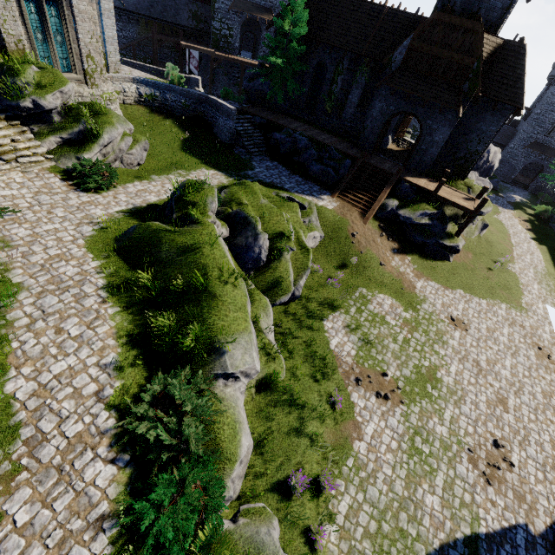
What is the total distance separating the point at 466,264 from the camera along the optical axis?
71.2 feet

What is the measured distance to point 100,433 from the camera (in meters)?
6.51

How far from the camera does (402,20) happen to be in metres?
21.7

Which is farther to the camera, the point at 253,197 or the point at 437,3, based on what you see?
the point at 437,3

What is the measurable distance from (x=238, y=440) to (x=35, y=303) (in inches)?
274

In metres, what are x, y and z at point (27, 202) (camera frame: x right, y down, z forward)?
(-10.07, -3.02, 11.17)

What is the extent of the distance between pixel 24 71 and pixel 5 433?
15444 mm

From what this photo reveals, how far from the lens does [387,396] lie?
38.6 ft

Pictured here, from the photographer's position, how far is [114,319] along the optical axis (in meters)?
8.37

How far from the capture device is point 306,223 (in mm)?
17234

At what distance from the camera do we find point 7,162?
11.9 meters

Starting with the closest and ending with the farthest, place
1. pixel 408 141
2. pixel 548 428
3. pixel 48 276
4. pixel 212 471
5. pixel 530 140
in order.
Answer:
pixel 212 471
pixel 48 276
pixel 548 428
pixel 408 141
pixel 530 140

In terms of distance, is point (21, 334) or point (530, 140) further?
point (530, 140)

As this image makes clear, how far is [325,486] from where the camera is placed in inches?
336

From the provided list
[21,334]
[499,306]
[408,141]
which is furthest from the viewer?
[408,141]

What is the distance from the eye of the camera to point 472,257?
74.8 feet

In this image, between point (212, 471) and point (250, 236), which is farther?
point (250, 236)

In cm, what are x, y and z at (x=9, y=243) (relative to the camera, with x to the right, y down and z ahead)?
(-907, -116, 938)

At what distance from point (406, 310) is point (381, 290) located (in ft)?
5.95

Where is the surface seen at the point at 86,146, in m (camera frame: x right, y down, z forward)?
(-9.32, -6.36, 13.53)

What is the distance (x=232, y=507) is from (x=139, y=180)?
1509 cm

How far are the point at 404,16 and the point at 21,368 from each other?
1240 inches

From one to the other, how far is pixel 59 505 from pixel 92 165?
44.0 ft
